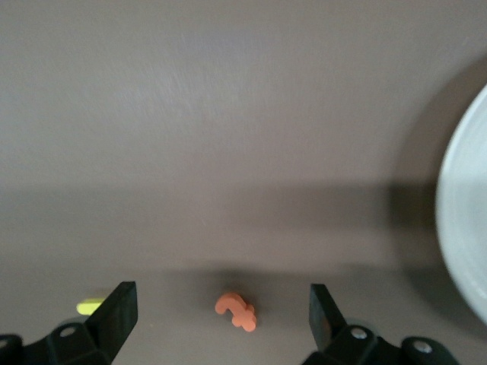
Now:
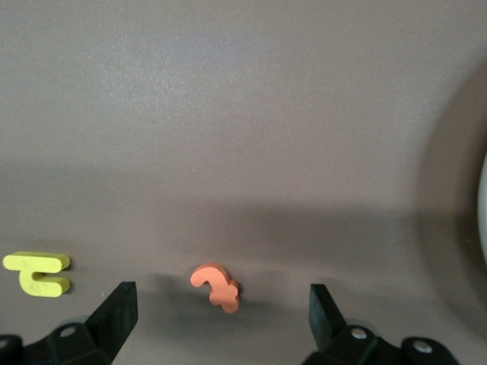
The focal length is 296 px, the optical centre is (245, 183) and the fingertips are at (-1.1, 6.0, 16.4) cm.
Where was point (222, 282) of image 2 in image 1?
[240, 308]
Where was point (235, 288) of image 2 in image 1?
[251, 312]
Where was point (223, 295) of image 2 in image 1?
[242, 318]
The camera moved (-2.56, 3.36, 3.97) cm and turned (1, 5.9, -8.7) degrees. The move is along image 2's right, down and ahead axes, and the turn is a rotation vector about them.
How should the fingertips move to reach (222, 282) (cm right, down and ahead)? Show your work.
Match in image 1: (240, 308)
Lens distortion: small
With the camera's turn undone = (240, 308) rotated by (-1, -5.9, 8.7) degrees = (190, 311)
Disparity in x = 190 - 222 = -32 px
Pixels from centre = 190 - 245 = -55 px
Depth = (focal length * move right - pixels from centre * move ahead) / disparity = (296 * (-2.56) - (-55) * 3.97) / (-32) = (-757.76 - (-218.35)) / (-32) = -539.41 / (-32) = 16.9 cm
Right of the camera = (x - centre x) * depth / focal length = (222 - 245) * 16.9 / 296 = -1.3 cm
Down from the camera = (y - centre y) * depth / focal length = (282 - 183) * 16.9 / 296 = 5.7 cm
From the fingertips = (right, down, depth) - fingertips = (-1.3, 5.7, 16.9) - (-1.1, 6.0, 16.4) = (-0.2, -0.3, 0.5) cm
Between the fingers? maybe
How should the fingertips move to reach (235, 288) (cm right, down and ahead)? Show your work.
Match in image 1: (251, 312)
Lens distortion: small
With the camera's turn undone = (251, 312) rotated by (-1, -5.9, 8.7) degrees = (200, 316)
Disparity in x = 200 - 235 = -35 px
Pixels from centre = 200 - 245 = -45 px
Depth = (focal length * move right - pixels from centre * move ahead) / disparity = (296 * (-2.56) - (-45) * 3.97) / (-35) = (-757.76 - (-178.65)) / (-35) = -579.11 / (-35) = 16.5 cm
Right of the camera = (x - centre x) * depth / focal length = (235 - 245) * 16.5 / 296 = -0.6 cm
Down from the camera = (y - centre y) * depth / focal length = (288 - 183) * 16.5 / 296 = 5.9 cm
From the fingertips = (right, down, depth) - fingertips = (-0.6, 5.9, 16.5) - (-1.1, 6.0, 16.4) = (0.5, -0.1, 0.1) cm
Between the fingers? yes
